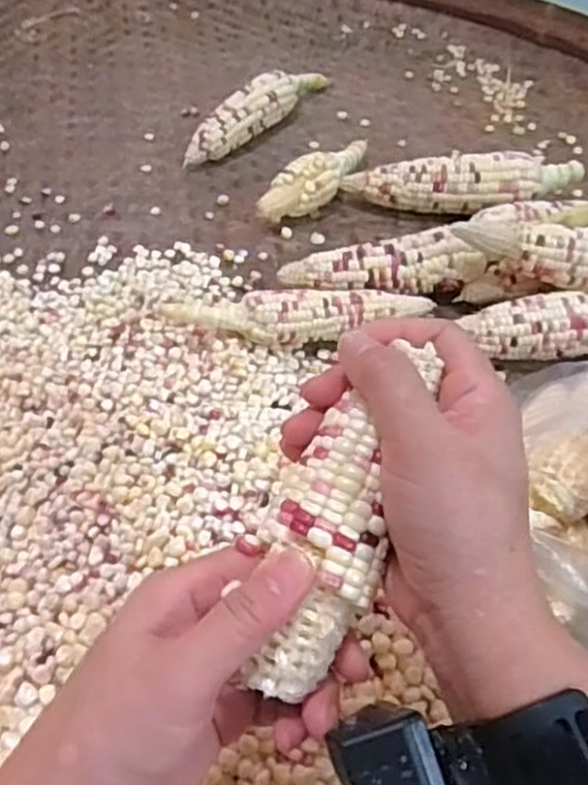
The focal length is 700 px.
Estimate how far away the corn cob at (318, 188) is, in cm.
69.7
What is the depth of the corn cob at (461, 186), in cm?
67.5
